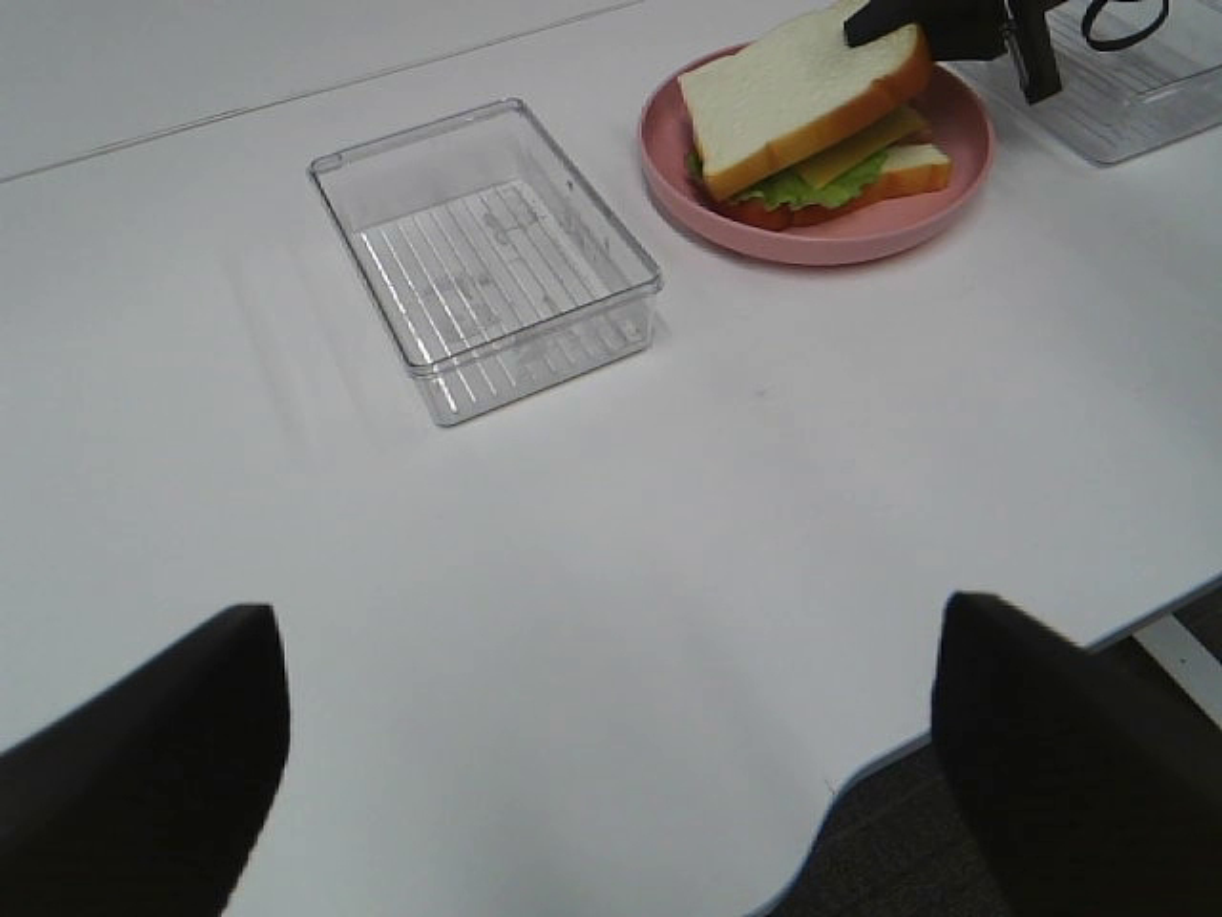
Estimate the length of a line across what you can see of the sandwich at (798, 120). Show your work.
True span ≈ 12.6 cm
Edge pixels: (694, 149), (924, 85)
Span in the image = sqrt((924 - 694)^2 + (149 - 85)^2) = 239 px
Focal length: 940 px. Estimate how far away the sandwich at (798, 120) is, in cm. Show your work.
Depth = focal length * true span / span in the image = 940 * 12.6 / 239 = 49.6 cm
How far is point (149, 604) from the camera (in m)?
0.411
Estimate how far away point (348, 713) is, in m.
0.374
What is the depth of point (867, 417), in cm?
45.9
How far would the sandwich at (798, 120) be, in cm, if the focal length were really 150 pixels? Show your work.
Depth = focal length * true span / span in the image = 150 * 12.6 / 239 = 7.9 cm
